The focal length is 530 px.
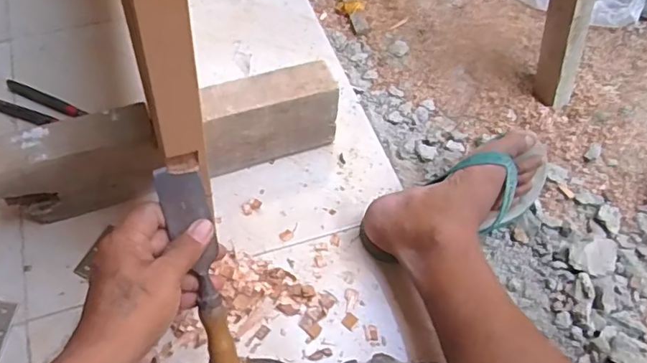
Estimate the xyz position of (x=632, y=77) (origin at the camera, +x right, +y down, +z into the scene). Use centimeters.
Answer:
(52.6, -17.8, 92.1)

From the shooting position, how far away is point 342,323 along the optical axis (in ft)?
2.07

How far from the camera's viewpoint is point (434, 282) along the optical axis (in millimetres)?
564

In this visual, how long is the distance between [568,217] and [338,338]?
0.36 metres

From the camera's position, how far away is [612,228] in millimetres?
722

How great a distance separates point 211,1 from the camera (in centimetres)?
93.3

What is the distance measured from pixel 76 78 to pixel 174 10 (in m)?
0.59

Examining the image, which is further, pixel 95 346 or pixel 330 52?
pixel 330 52

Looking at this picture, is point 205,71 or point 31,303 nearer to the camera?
point 31,303

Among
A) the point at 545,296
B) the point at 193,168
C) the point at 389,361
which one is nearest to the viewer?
the point at 193,168

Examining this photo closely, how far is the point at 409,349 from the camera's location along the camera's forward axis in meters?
0.63

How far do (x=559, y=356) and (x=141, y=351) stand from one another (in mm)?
362

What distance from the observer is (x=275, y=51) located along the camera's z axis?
0.88 metres

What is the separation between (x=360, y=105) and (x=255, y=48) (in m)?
0.20

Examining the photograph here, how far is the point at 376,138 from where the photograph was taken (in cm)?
78.8

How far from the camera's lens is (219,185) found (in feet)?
2.38

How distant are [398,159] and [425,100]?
14.4 centimetres

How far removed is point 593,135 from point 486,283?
411 millimetres

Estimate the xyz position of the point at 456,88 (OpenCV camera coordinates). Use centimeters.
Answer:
(21.9, -15.3, 88.7)

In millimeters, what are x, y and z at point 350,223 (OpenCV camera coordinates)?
(35, 56, 705)

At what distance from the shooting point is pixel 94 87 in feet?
2.74

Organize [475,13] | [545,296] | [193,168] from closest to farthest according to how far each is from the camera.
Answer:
[193,168] → [545,296] → [475,13]

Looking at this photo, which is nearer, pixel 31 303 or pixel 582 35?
pixel 31 303
